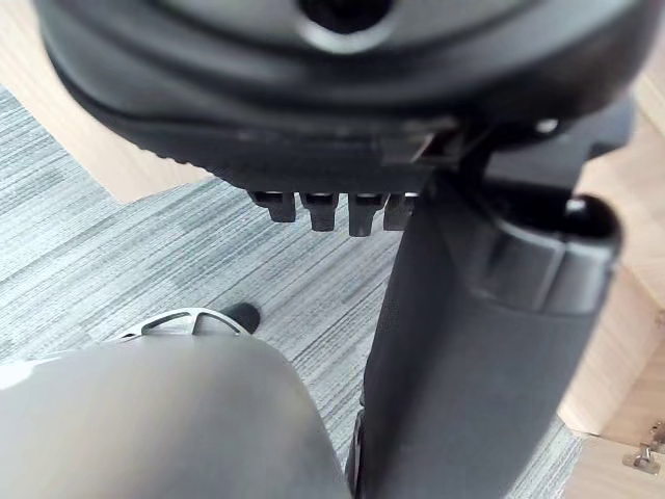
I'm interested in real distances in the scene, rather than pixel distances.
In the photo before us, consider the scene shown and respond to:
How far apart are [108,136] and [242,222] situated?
0.845ft

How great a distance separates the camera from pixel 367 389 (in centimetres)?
7.3

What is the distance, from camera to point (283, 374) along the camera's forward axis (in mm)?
141

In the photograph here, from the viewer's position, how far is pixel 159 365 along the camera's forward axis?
0.120 metres

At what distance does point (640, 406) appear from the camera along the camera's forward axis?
586mm

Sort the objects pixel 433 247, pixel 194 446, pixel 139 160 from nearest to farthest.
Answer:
pixel 433 247, pixel 194 446, pixel 139 160

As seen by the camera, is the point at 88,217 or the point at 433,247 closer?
the point at 433,247

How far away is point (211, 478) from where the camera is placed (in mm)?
108

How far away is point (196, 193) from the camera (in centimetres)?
59.0

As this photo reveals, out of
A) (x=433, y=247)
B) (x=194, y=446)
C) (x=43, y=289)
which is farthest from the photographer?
(x=43, y=289)

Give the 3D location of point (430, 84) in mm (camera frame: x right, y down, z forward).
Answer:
(10, -22, 38)

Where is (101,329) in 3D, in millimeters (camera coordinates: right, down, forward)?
(-411, 108, 516)

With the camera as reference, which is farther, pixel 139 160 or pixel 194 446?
pixel 139 160

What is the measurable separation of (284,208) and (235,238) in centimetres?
50.5

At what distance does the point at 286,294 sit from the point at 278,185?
53.3cm

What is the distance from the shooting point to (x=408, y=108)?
0.132 feet

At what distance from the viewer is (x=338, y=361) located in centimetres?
59.1

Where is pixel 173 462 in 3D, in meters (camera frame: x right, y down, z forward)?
(-0.063, 0.071, 0.111)

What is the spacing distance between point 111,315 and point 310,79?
633 mm

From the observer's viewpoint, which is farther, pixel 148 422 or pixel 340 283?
pixel 340 283

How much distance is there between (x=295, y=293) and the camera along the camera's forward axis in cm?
59.8

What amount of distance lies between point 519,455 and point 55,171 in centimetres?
75.7
